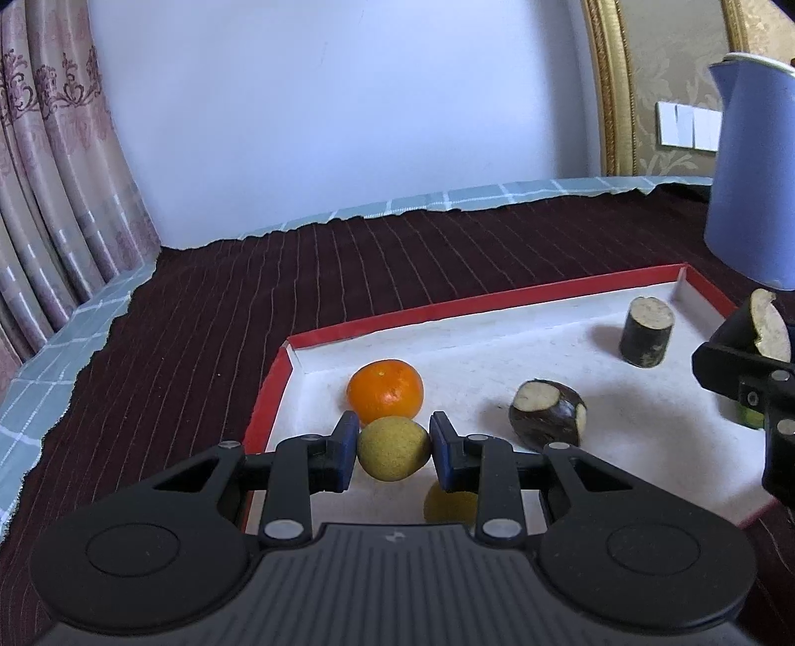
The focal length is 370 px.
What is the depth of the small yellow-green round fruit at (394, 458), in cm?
13.7
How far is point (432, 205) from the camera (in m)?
0.522
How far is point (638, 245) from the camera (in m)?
0.326
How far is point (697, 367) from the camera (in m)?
0.115
